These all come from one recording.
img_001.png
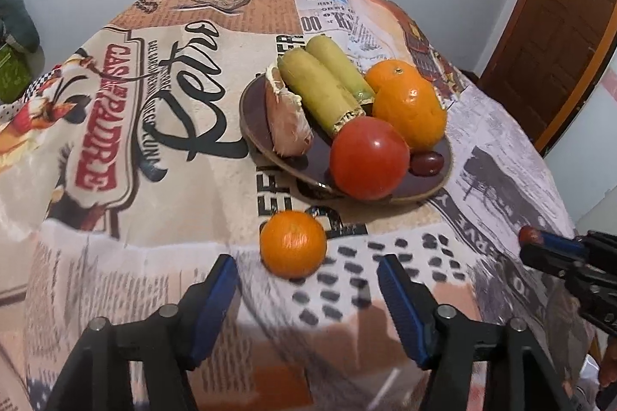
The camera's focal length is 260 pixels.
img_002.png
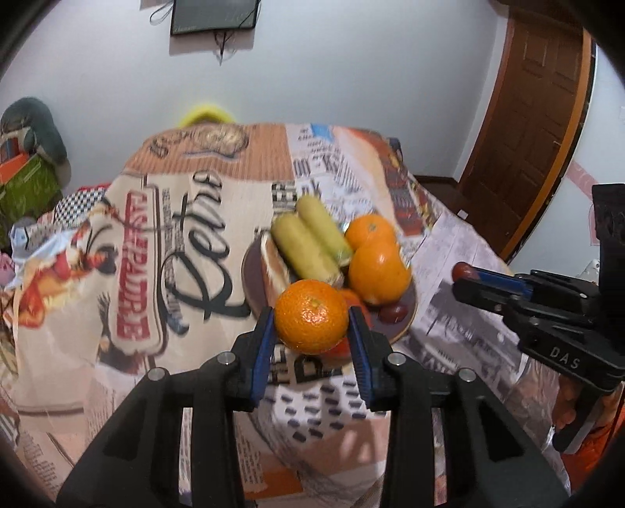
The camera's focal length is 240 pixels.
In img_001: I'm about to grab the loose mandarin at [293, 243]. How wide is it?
3.6 centimeters.
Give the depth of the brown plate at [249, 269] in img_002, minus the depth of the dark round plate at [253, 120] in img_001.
4.9 centimeters.
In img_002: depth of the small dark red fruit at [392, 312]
22.5 centimeters.
